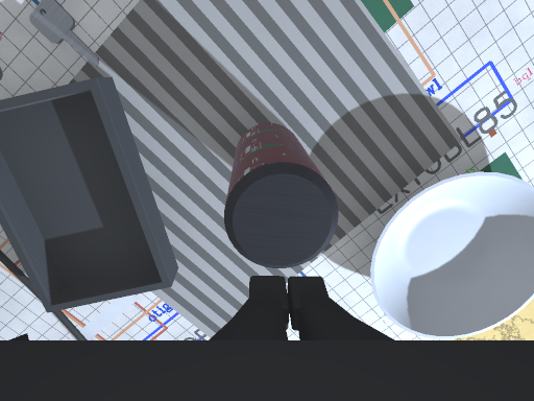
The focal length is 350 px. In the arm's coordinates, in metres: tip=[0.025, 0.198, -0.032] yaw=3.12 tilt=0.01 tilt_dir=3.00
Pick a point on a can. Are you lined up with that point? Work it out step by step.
Can: at (277, 201)
Spot straight below the gripper: (274, 217)
Gap right in the picture ≈ 0.001 m
Gap up in the picture ≈ 0.008 m
Picture right, in the arm's axes = (cos(yaw), sin(yaw)) = (cos(3.12), sin(3.12)) = (-1.000, 0.022)
Picture up, in the arm's axes = (-sin(yaw), cos(yaw)) = (-0.022, -1.000)
Move = gap right × picture right + gap up × picture up = 0.001 × (-1.000, 0.022) + 0.008 × (-0.022, -1.000) = (-0.001, -0.008) m
Target = tip + move = (0.025, 0.198) + (-0.001, -0.008) = (0.024, 0.190) m
Length of the move = √((-0.001)² + (-0.008)²) = 0.008 m
Lined up (within 0.02 m)? 0.008 < 0.02, so yes
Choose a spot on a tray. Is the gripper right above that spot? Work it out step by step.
Tray: at (79, 197)
Spot straight below the gripper: (274, 217)
Gap right in the picture ≈ -0.150 m
Gap up in the picture ≈ -0.039 m, ignoring height (the point only appears above the landing spot because of the viewpoint)
Picture right, in the arm's axes = (cos(yaw), sin(yaw)) = (cos(3.12), sin(3.12)) = (-1.000, 0.022)
Picture up, in the arm's axes = (-sin(yaw), cos(yaw)) = (-0.022, -1.000)
Move = gap right × picture right + gap up × picture up = -0.150 × (-1.000, 0.022) + (-0.039) × (-0.022, -1.000) = (0.151, 0.036) m
Target = tip + move = (0.025, 0.198) + (0.151, 0.036) = (0.176, 0.234) m
Length of the move = √(0.151² + 0.036²) = 0.155 m
Lined up (within 0.02 m)? 0.155 ≥ 0.02, so no
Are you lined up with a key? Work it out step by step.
Key: at (59, 27)
Spot straight below the gripper: (274, 217)
Gap right in the picture ≈ -0.144 m
Gap up in the picture ≈ 0.086 m
Picture right, in the arm's axes = (cos(yaw), sin(yaw)) = (cos(3.12), sin(3.12)) = (-1.000, 0.022)
Picture up, in the arm's axes = (-sin(yaw), cos(yaw)) = (-0.022, -1.000)
Move = gap right × picture right + gap up × picture up = -0.144 × (-1.000, 0.022) + 0.086 × (-0.022, -1.000) = (0.142, -0.089) m
Target = tip + move = (0.025, 0.198) + (0.142, -0.089) = (0.167, 0.109) m
Length of the move = √(0.142² + (-0.089)²) = 0.168 m
Lined up (within 0.02 m)? 0.168 ≥ 0.02, so no
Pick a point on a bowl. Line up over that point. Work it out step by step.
Bowl: at (458, 256)
Spot straight below the gripper: (274, 217)
Gap right in the picture ≈ 0.178 m
Gap up in the picture ≈ -0.091 m
Picture right, in the arm's axes = (cos(yaw), sin(yaw)) = (cos(3.12), sin(3.12)) = (-1.000, 0.022)
Picture up, in the arm's axes = (-sin(yaw), cos(yaw)) = (-0.022, -1.000)
Move = gap right × picture right + gap up × picture up = 0.178 × (-1.000, 0.022) + (-0.091) × (-0.022, -1.000) = (-0.176, 0.095) m
Target = tip + move = (0.025, 0.198) + (-0.176, 0.095) = (-0.151, 0.293) m
Length of the move = √((-0.176)² + 0.095²) = 0.200 m
Lined up before the move (within 0.02 m)? 0.200 ≥ 0.02, so no
